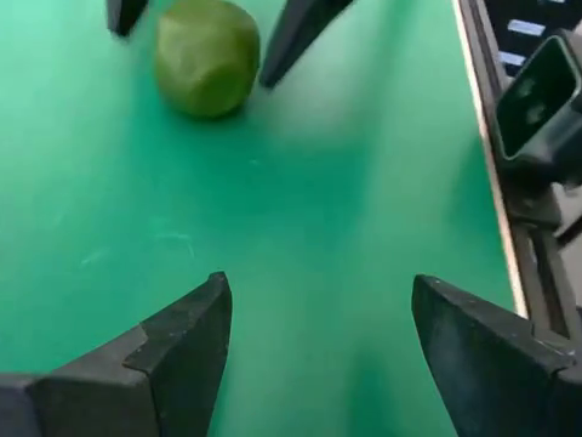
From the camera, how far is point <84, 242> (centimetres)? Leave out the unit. 13.9
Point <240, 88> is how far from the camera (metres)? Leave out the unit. 0.171
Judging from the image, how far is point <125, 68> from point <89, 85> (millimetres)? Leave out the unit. 21
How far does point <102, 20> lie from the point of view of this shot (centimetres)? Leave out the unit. 21.8
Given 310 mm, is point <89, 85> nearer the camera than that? Yes.
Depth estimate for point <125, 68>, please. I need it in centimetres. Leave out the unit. 19.8
